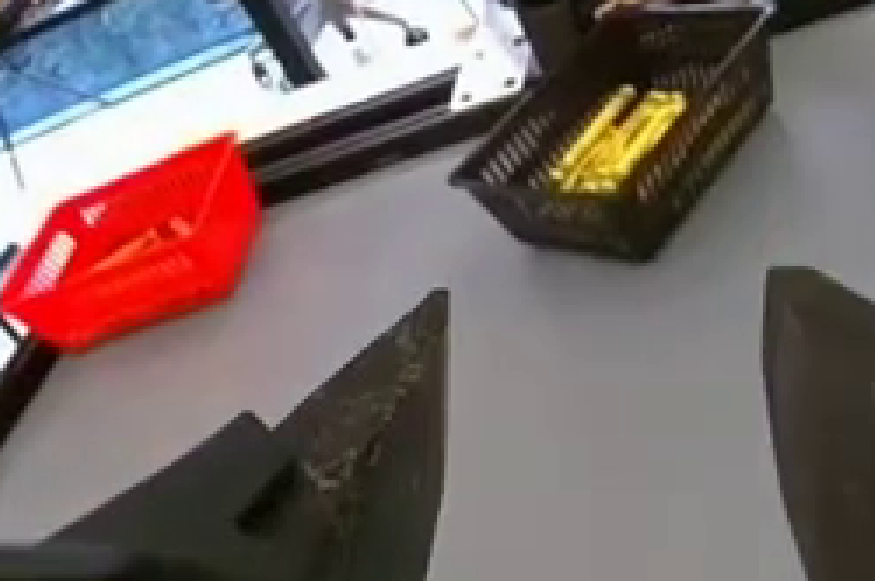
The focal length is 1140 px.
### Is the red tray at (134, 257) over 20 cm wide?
No.

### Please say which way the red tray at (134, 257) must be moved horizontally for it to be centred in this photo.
Right.

